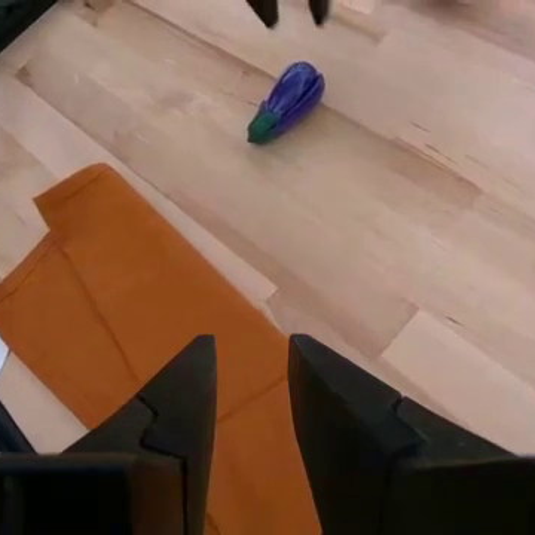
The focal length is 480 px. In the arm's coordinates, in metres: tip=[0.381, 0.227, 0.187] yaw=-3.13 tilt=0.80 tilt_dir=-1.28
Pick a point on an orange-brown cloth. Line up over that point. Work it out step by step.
Orange-brown cloth: pixel (116, 292)
Going straight down, the gripper lands at: (325, 426)
Gap right in the image: about -0.143 m
Gap up in the image: about 0.099 m
Image right, in the arm's axes = (cos(yaw), sin(yaw)) = (cos(-3.13), sin(-3.13)) = (-1.000, -0.012)
Image up, in the arm's axes = (-sin(yaw), cos(yaw)) = (0.012, -1.000)
Move = gap right * image right + gap up * image up = -0.143 * (-1.000, -0.012) + 0.099 * (0.012, -1.000) = (0.144, -0.097) m
Target = tip + move = (0.381, 0.227) + (0.144, -0.097) = (0.525, 0.130) m
Length of the move = sqrt(0.144^2 + (-0.097)^2) = 0.174 m
Lined up before moving (within 0.02 m)? 0.174 >= 0.02, so no
